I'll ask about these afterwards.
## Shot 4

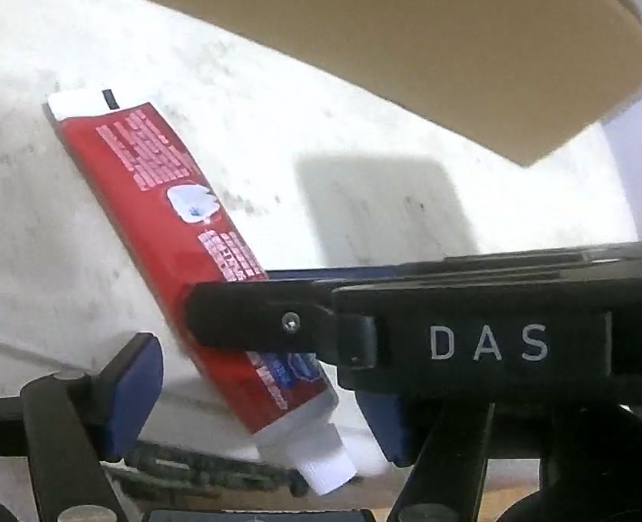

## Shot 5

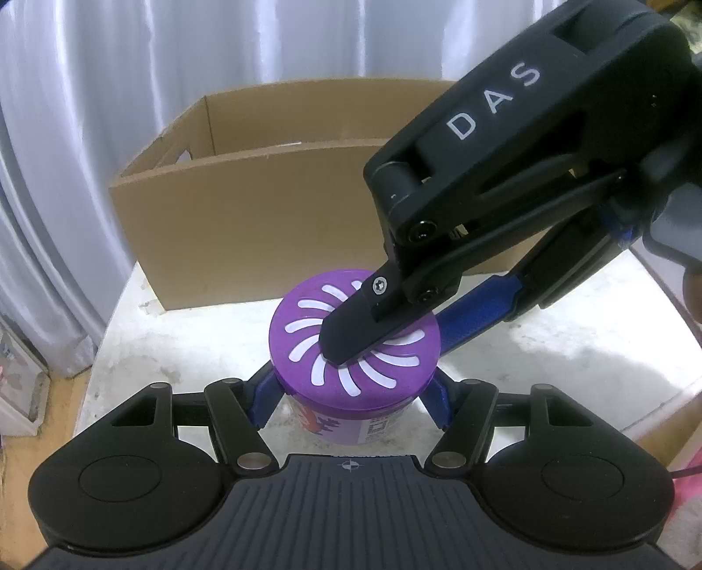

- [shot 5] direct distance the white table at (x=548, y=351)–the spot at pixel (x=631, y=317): 11.9 centimeters.
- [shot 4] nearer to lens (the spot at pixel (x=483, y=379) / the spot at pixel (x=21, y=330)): The spot at pixel (x=483, y=379).
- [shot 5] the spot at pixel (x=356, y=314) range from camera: 10.0 centimeters.
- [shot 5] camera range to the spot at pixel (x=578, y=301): 27.1 centimeters.
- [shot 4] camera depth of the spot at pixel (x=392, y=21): 25.4 centimeters.
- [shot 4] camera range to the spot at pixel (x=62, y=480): 6.8 centimeters.
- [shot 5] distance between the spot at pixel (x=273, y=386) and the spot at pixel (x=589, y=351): 26.5 centimeters.
